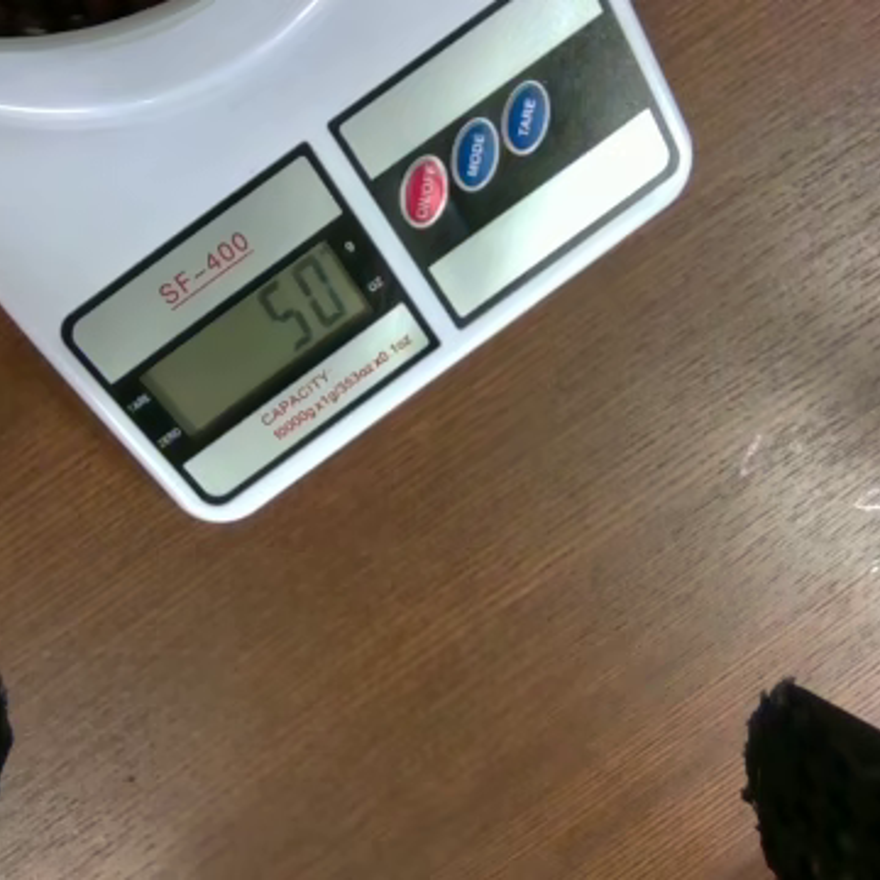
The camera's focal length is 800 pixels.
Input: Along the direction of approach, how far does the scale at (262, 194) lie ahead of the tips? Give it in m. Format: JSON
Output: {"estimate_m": 0.109}
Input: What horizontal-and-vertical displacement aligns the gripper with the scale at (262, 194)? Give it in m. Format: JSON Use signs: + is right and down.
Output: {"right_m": -0.028, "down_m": -0.045}
